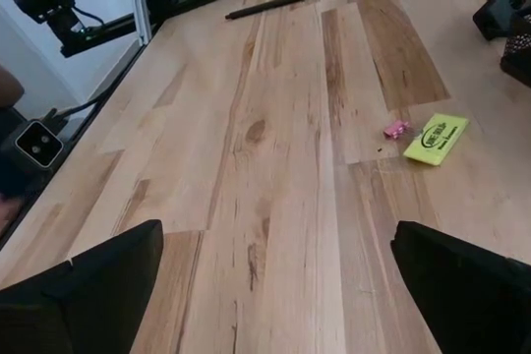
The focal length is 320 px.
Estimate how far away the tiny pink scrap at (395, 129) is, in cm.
23.0
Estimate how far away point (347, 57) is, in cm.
31.8
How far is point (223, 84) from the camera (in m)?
0.372
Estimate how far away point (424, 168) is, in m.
0.200
